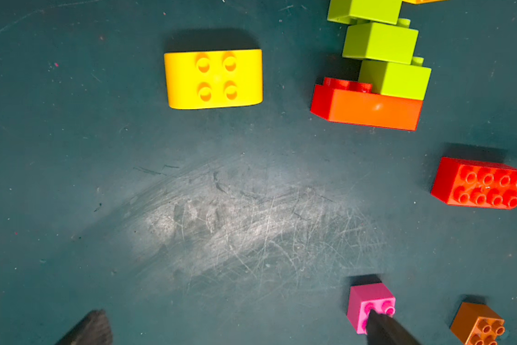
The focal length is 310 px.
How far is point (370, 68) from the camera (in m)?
0.204
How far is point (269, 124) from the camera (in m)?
0.223
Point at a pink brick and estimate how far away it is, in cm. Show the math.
Location: (369, 297)
Edges: (347, 317), (389, 290)
Span in the image = √((389 - 347)² + (317 - 290)²) = 50 px
Real span ≈ 4.2 cm
Depth = focal length × real span / span in the image = 310 × 4.2 / 50 = 26.0 cm
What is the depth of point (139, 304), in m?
0.246
